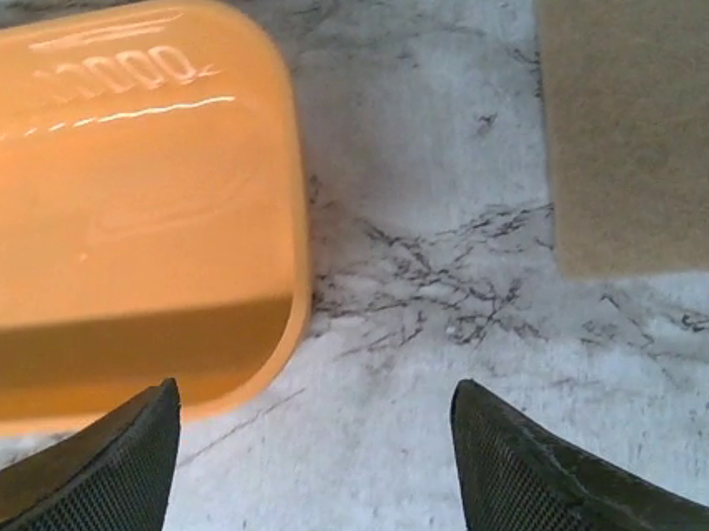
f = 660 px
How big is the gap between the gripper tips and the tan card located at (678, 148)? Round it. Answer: Something like 22 cm.
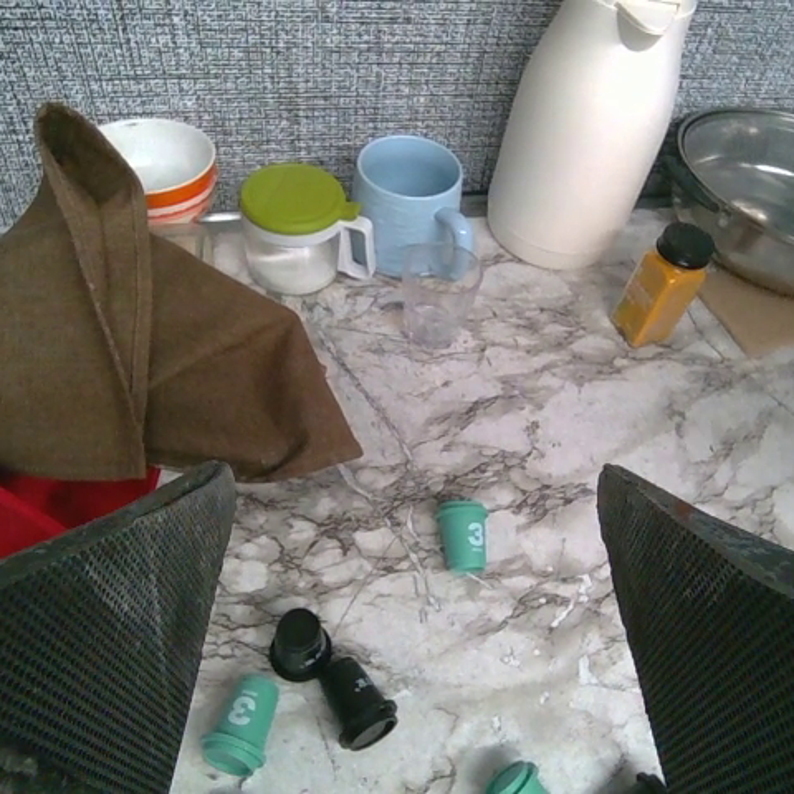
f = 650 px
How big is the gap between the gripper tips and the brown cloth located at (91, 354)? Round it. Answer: Something like 34 cm.
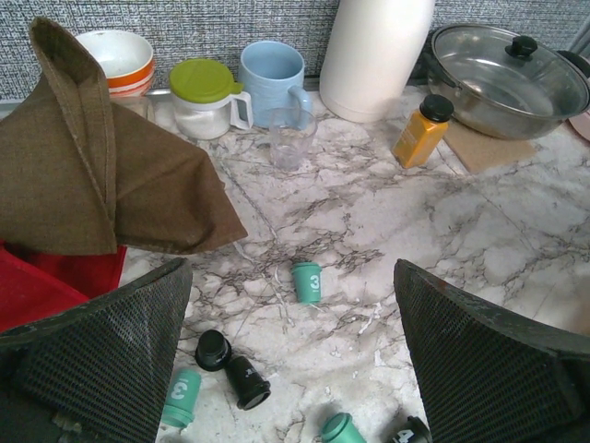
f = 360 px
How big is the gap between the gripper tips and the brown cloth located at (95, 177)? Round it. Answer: Something like 32 cm.
